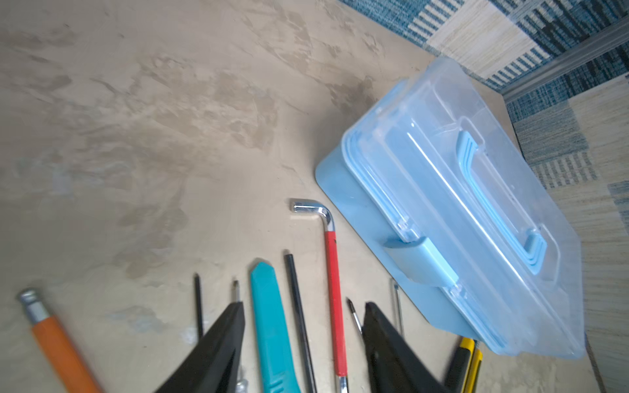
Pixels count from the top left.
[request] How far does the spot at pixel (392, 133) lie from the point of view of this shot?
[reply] 7.1 in.
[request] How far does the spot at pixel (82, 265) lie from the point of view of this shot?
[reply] 6.1 in.
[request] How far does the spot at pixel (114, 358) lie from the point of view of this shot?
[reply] 5.9 in.
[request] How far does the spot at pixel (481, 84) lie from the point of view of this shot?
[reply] 22.7 in.
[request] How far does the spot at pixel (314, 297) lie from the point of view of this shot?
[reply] 8.8 in.
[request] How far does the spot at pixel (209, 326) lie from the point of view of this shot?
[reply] 7.0 in.
